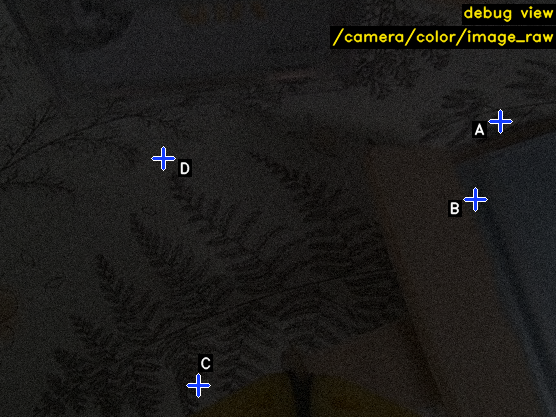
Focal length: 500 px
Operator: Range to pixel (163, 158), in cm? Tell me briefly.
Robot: The depth is 17.8cm.
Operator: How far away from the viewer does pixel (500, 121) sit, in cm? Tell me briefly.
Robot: It's 18.7cm away.
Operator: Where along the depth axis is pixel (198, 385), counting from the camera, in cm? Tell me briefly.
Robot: Roughly 16.5cm.
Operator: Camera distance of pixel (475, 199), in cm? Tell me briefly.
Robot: Maybe 17.2cm.
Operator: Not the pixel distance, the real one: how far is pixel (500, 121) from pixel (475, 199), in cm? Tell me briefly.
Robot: Approximately 3.7cm.
